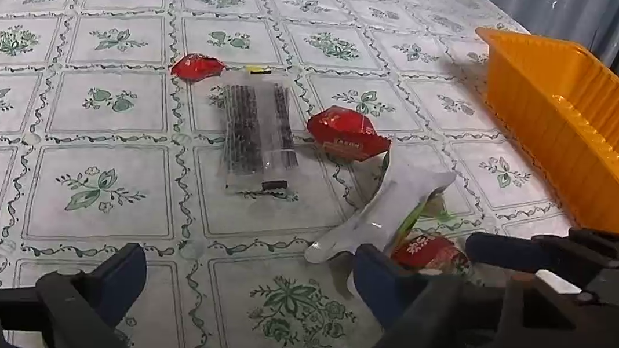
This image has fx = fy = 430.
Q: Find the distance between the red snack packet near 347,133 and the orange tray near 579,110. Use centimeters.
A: 36.8cm or so.
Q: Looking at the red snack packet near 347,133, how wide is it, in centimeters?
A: Around 4.0cm across.
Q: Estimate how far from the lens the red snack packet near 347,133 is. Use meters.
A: About 0.258m from the camera.
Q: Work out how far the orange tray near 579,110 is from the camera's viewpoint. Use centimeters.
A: Around 40.7cm.
